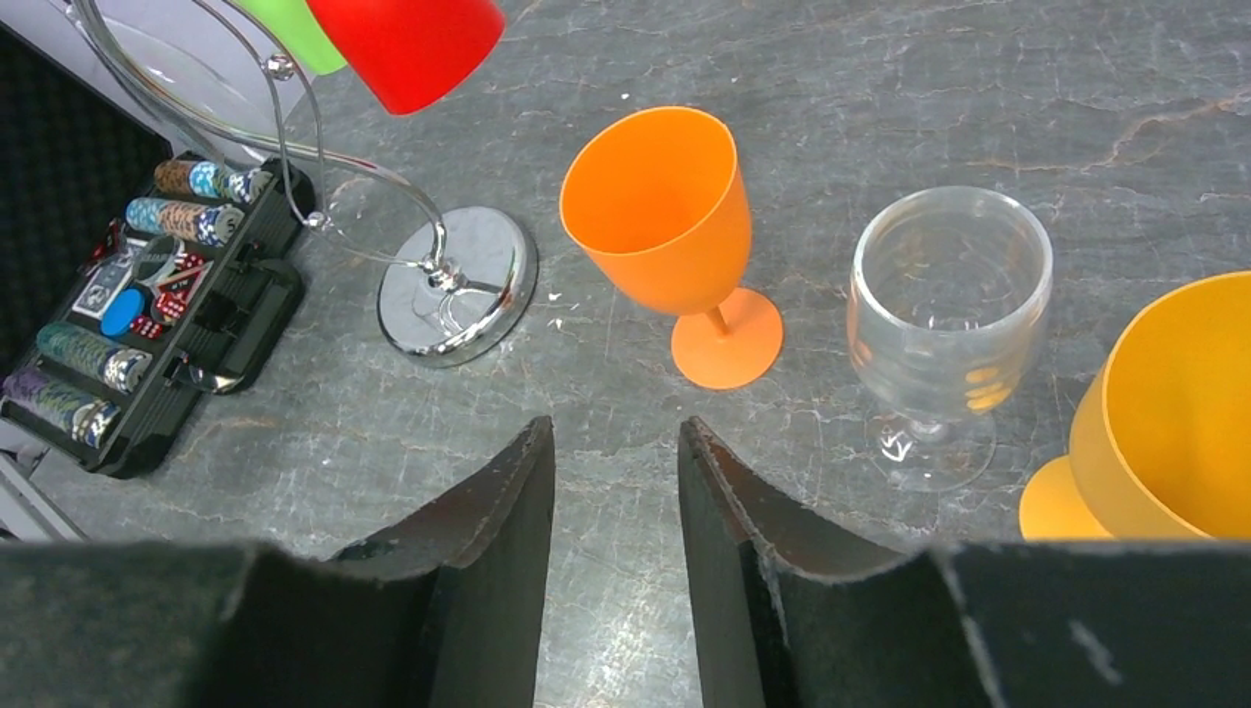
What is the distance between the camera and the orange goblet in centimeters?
33

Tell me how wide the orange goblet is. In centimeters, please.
7

